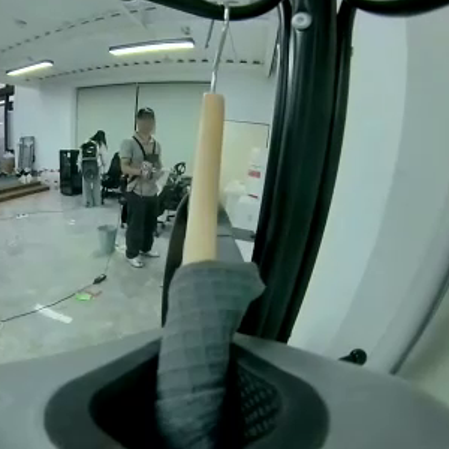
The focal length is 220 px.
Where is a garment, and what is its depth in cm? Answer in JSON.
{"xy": [141, 207], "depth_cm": 226.0}
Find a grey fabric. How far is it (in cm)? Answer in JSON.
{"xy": [211, 295], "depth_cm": 7.7}
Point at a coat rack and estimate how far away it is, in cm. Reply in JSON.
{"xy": [288, 261], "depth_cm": 14.3}
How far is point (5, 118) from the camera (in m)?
4.381
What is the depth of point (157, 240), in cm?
298.1
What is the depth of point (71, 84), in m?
4.259
